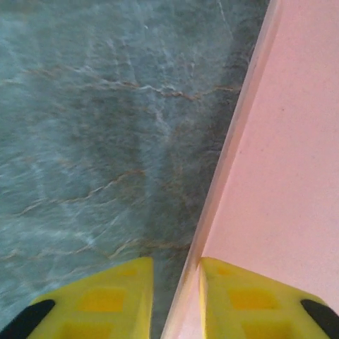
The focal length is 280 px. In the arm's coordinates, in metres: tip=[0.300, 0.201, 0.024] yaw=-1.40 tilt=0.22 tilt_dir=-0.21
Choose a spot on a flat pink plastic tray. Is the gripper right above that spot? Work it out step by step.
Flat pink plastic tray: pixel (301, 177)
Going straight down, the gripper lands at: (175, 255)
Offset right in the picture ~ 0.044 m
Offset up in the picture ~ 0.030 m
Picture right, in the arm's axes = (cos(yaw), sin(yaw)) = (cos(-1.40), sin(-1.40)) = (0.170, -0.985)
Picture up, in the arm's axes = (-sin(yaw), cos(yaw)) = (0.985, 0.170)
Move = offset right * picture right + offset up * picture up = 0.044 * (0.170, -0.985) + 0.030 * (0.985, 0.170) = (0.037, -0.038) m
Goal = tip + move = (0.300, 0.201) + (0.037, -0.038) = (0.337, 0.163) m
Length of the move = sqrt(0.037**2 + (-0.038)**2) = 0.053 m
Lined up (within 0.02 m)? 0.053 >= 0.02, so no
